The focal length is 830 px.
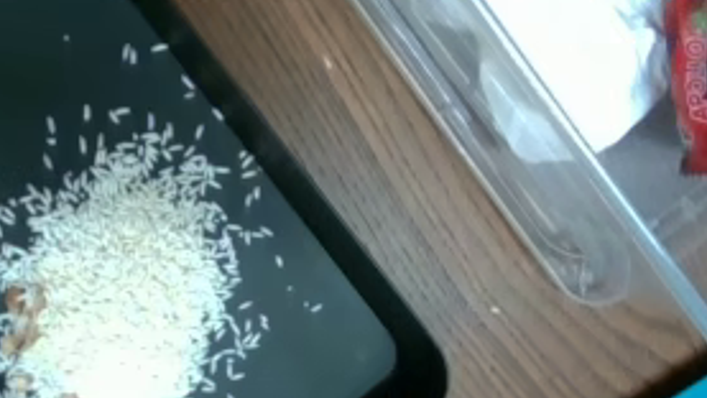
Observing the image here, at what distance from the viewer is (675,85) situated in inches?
14.18

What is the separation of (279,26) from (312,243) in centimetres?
9.4

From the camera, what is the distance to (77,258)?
0.35 meters

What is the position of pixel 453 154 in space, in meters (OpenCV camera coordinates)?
(0.042, -0.019, 0.383)

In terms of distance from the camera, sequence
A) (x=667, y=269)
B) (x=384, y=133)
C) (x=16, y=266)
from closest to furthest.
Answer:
(x=667, y=269) → (x=16, y=266) → (x=384, y=133)

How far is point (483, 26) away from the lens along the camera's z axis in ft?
1.04

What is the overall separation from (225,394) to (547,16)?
0.684 ft

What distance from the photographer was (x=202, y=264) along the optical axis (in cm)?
36.0

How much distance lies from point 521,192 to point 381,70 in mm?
84

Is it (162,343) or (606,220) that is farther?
(606,220)

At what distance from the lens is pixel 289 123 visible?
365mm

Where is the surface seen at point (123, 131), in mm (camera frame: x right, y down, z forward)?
(-98, -29, 348)

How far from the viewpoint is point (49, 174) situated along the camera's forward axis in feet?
1.12

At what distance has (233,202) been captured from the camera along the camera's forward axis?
1.186 feet

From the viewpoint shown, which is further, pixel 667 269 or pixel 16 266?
pixel 16 266

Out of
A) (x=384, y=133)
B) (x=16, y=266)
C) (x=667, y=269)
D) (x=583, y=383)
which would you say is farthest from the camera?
(x=583, y=383)

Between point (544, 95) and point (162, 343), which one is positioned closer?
point (544, 95)

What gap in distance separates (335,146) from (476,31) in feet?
0.24

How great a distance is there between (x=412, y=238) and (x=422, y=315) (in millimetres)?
36

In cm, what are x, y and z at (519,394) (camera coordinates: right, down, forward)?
(7.7, 9.4, 40.2)

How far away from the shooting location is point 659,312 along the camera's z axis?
16.27 inches

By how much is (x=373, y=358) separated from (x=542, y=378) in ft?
0.27

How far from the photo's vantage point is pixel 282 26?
0.36 m
